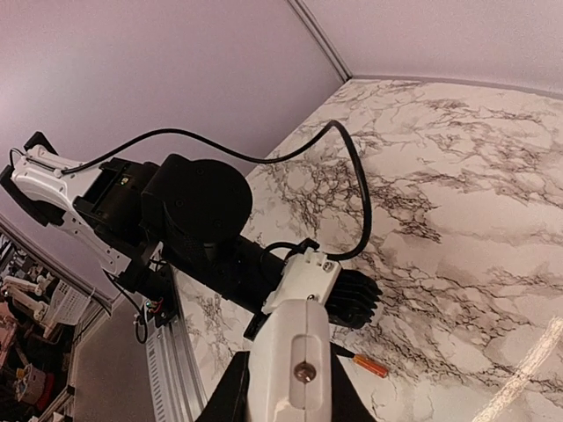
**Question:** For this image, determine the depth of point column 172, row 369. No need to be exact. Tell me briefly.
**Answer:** The scene depth at point column 172, row 369 is 470 mm.

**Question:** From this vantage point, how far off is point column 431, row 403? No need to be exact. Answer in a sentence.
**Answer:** In this image, the depth of point column 431, row 403 is roughly 219 mm.

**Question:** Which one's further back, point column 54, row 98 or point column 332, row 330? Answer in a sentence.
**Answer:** When point column 54, row 98 and point column 332, row 330 are compared by camera distance, the farther is point column 54, row 98.

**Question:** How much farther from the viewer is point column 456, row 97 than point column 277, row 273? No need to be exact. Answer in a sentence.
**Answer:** The front-to-back separation from point column 277, row 273 back to point column 456, row 97 is 223 mm.

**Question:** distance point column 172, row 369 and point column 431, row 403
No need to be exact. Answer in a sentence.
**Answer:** The Euclidean distance from point column 172, row 369 to point column 431, row 403 measures 428 mm.

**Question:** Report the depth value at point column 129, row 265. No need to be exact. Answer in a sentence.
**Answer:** From the look of it, point column 129, row 265 is 554 mm from the camera.

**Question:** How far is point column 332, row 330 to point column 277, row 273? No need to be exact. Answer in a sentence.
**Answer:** The distance separating point column 332, row 330 and point column 277, row 273 is roughly 153 mm.

